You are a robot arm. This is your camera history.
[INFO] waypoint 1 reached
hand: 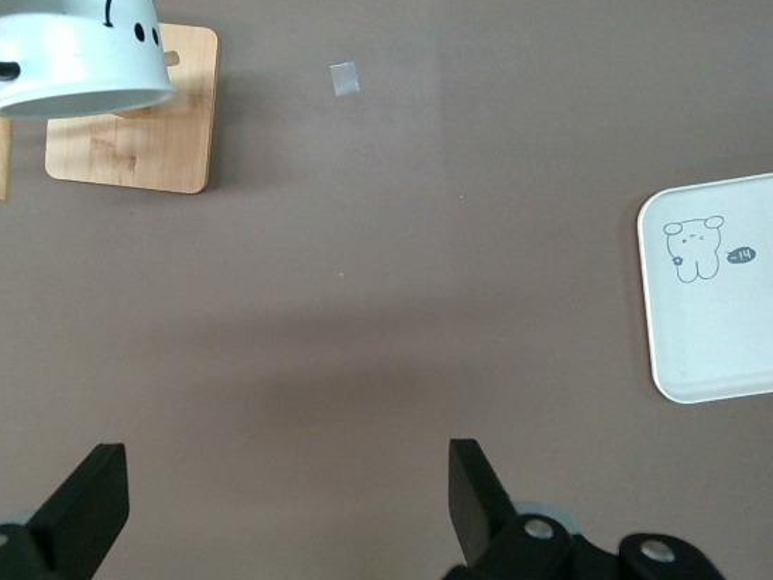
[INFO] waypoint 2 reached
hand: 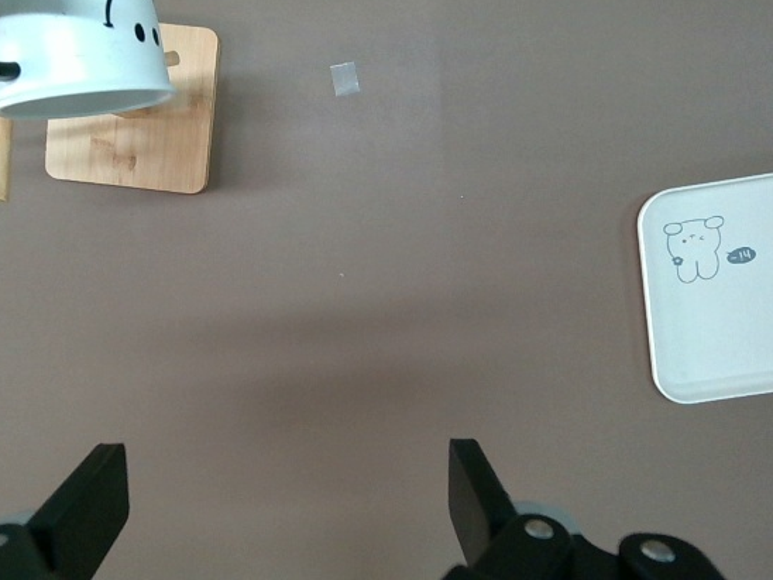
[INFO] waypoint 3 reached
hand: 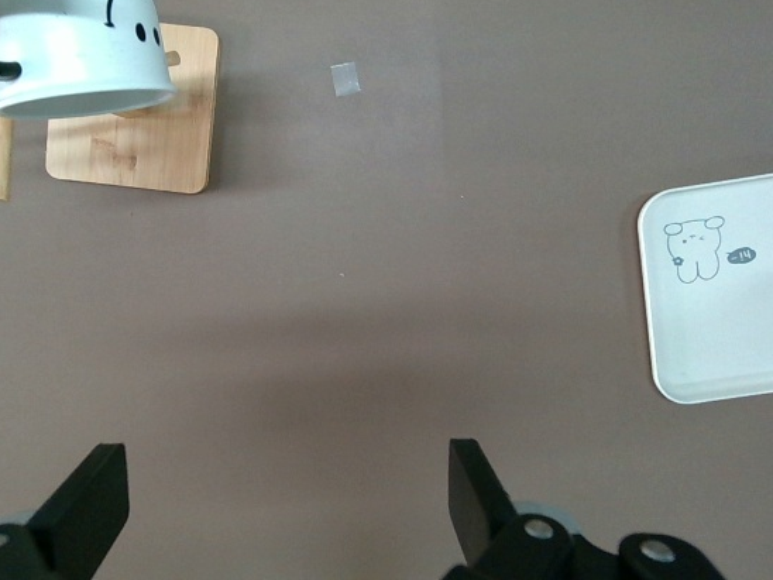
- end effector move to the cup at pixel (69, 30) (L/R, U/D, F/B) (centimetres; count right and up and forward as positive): (-11.1, 15.6, 10.5)
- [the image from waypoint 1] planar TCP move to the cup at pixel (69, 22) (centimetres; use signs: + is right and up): (-11.0, 15.9)
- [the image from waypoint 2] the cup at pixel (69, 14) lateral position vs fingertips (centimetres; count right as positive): -11.0
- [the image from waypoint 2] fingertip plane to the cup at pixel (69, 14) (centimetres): 10.5
